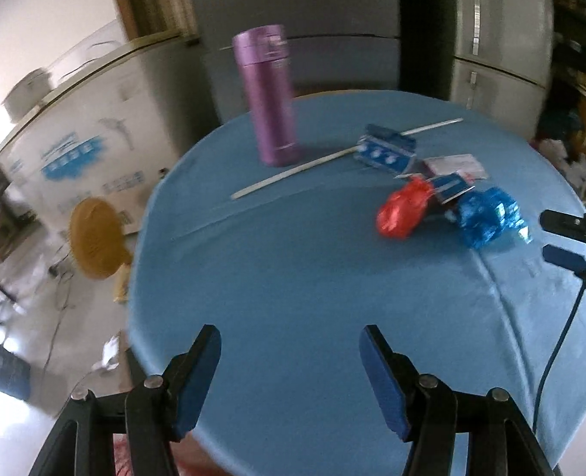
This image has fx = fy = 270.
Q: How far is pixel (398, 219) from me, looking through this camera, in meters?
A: 0.272 m
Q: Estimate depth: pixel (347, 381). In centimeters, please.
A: 19.8 cm
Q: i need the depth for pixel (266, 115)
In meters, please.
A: 0.352 m
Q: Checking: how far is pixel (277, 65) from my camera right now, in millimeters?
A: 296 mm
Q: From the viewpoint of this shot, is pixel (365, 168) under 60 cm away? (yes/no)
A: Yes
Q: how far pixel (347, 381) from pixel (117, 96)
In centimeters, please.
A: 102.3 cm
